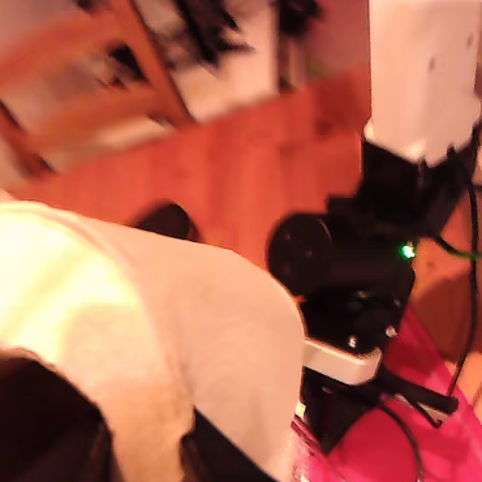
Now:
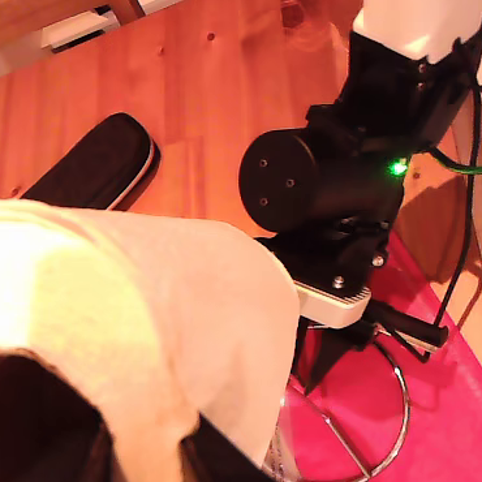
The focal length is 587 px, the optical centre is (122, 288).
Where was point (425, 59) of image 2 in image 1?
[423, 162]
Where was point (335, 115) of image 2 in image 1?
[350, 204]
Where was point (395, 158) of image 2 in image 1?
[403, 242]
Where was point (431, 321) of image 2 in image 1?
[444, 392]
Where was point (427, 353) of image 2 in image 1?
[440, 421]
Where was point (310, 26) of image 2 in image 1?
[340, 140]
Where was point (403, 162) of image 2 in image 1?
[410, 245]
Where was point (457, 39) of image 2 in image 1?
[451, 146]
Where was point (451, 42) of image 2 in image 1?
[445, 148]
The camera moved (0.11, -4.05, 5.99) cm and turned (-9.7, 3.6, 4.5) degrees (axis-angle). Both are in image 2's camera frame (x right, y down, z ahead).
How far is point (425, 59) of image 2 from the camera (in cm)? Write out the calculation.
Match in image 1: (423, 162)
Lens distortion: small
Without the rotation = (423, 162) rotated by (9.7, -3.6, -4.5) degrees = (378, 36)
Shift in x = 378 - 425 = -47 px
Pixels from centre = 378 - 122 = 256 px
Depth = (focal length * move right - pixels from centre * move ahead) / shift = (587 * 0.11 - 256 * 5.99) / (-47) = (64.57 - 1533.44) / (-47) = -1468.87 / (-47) = 31.3 cm
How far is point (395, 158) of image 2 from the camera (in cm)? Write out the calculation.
Match in image 1: (403, 242)
Lens distortion: small
Without the rotation = (403, 242) rotated by (9.7, -3.6, -4.5) degrees = (358, 122)
Shift in x = 358 - 395 = -37 px
Pixels from centre = 358 - 122 = 236 px
Depth = (focal length * move right - pixels from centre * move ahead) / shift = (587 * 0.11 - 236 * 5.99) / (-37) = (64.57 - 1413.64) / (-37) = -1349.07 / (-37) = 36.5 cm
